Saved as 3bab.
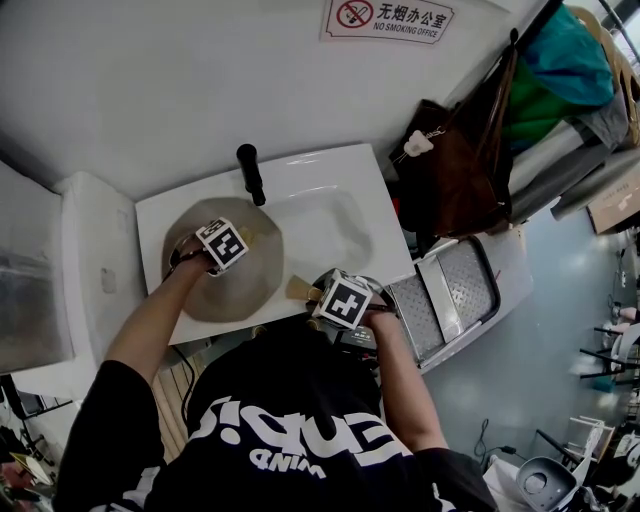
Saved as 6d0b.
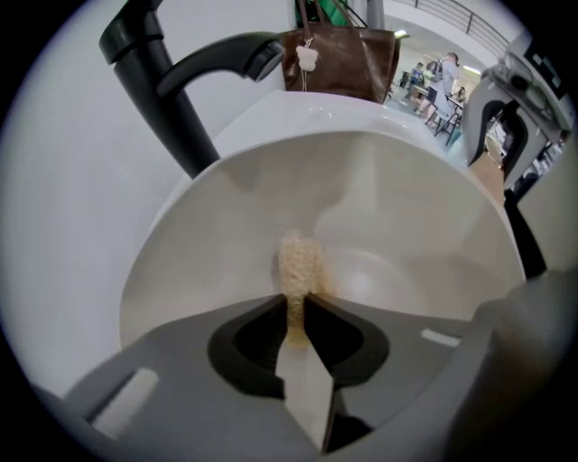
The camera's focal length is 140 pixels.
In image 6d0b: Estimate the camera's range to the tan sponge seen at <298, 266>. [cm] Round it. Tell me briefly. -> Its depth is about 10 cm.
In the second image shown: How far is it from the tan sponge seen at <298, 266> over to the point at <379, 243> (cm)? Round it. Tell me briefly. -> Straight line: 8 cm.
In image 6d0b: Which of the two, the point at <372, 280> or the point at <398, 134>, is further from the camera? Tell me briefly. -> My answer is the point at <398, 134>.
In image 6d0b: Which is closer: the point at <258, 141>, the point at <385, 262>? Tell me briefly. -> That would be the point at <385, 262>.
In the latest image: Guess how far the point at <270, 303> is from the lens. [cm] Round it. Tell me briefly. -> Depth: 9 cm.
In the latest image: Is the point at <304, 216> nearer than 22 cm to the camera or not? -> Yes
